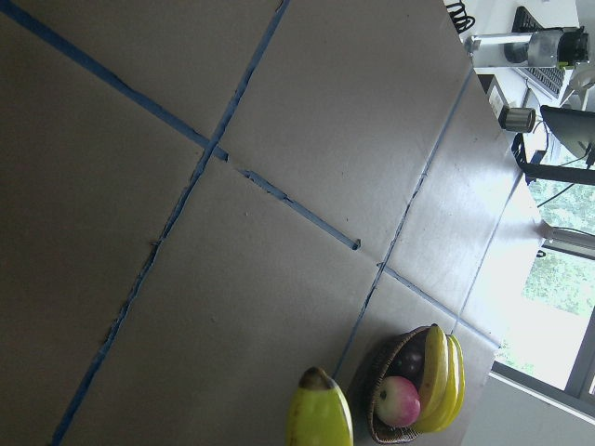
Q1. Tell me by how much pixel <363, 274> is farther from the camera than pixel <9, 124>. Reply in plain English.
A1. Approximately 370 millimetres.

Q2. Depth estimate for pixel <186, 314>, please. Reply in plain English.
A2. It's about 461 millimetres away.

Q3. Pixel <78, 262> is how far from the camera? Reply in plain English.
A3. Approximately 369 millimetres.

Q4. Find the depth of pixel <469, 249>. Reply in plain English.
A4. Looks like 960 millimetres.

